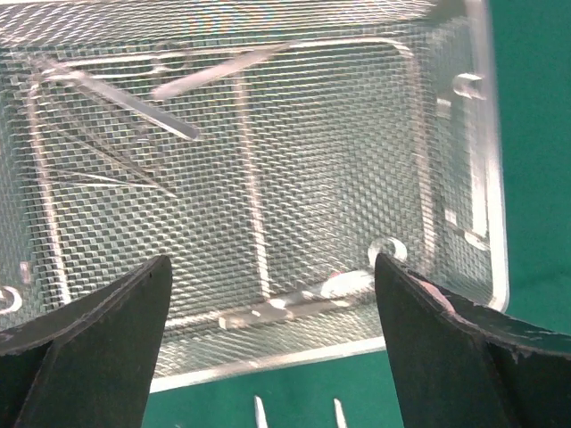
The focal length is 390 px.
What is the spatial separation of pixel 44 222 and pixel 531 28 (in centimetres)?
44.7

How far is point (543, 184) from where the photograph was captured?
14.32 inches

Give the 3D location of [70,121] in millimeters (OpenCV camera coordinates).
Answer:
(-164, -70, 288)

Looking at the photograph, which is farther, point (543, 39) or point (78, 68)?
point (543, 39)

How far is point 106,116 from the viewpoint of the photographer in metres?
0.292

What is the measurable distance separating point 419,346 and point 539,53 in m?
0.369

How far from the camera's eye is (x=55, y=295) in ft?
0.964

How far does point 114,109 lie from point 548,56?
38.3 centimetres

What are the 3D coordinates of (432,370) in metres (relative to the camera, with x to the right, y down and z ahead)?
(0.035, 0.038, 0.093)

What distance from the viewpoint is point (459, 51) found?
0.294 m

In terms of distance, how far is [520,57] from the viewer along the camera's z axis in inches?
13.83

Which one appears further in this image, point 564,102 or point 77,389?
point 564,102

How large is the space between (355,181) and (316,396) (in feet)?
0.625

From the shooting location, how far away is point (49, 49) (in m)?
0.279

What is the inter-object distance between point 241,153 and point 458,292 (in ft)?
0.713

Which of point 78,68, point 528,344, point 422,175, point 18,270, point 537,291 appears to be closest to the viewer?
point 528,344

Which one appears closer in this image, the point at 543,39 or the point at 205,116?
the point at 205,116

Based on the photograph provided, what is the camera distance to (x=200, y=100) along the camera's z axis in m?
0.303

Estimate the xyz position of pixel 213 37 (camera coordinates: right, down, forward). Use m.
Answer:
(-0.057, -0.139, 0.301)

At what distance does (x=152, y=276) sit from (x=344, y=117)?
0.246 m

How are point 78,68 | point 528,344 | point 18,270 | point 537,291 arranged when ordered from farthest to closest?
point 537,291, point 78,68, point 18,270, point 528,344

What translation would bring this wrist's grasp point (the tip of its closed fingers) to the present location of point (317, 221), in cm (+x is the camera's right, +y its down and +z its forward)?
(3.2, -1.3, 17.7)

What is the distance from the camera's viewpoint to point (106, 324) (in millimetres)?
88

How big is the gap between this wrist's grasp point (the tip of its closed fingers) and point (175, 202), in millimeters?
179

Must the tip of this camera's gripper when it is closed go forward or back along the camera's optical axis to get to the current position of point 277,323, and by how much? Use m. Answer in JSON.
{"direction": "forward", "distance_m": 0.166}

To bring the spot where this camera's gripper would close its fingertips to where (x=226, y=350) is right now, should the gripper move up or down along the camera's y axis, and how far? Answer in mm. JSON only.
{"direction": "down", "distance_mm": 80}

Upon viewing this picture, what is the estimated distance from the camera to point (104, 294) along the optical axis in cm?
10.2
